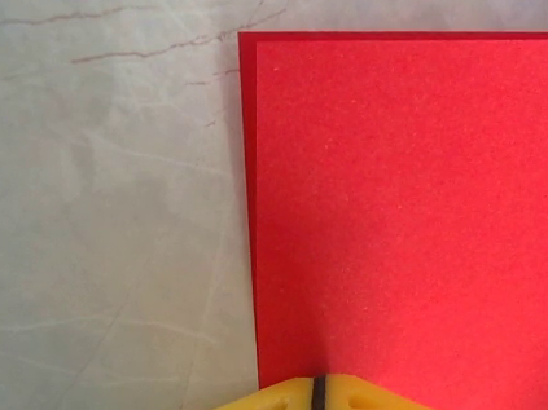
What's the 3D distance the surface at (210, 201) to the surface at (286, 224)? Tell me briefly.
Straight-line distance, the surface at (210, 201) to the surface at (286, 224): 13 millimeters.
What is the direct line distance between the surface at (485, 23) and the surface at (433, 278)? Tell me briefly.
Taking depth into account, the surface at (485, 23) and the surface at (433, 278) are 48 millimeters apart.
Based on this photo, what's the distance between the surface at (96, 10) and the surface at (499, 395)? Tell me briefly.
From the surface at (96, 10) to the surface at (499, 395) it is 116 millimeters.
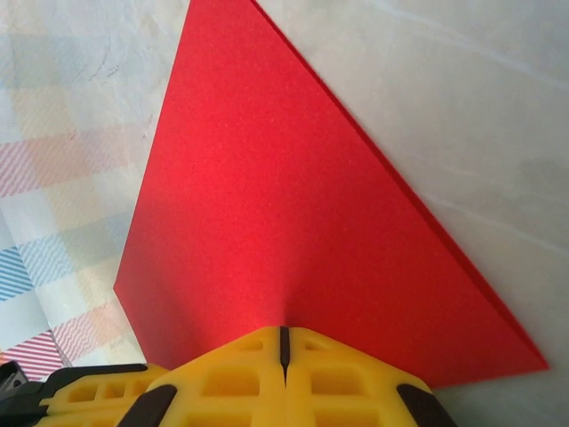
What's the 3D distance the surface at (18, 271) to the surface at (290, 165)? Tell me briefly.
Straight-line distance, the surface at (18, 271) to the surface at (290, 165): 717 millimeters.
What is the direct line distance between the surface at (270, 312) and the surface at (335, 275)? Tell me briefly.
Taking depth into account, the surface at (270, 312) and the surface at (335, 275) are 30 millimeters apart.
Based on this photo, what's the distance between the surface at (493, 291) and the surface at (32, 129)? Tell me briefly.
From the surface at (493, 291) to the surface at (32, 129) it is 272 millimeters.
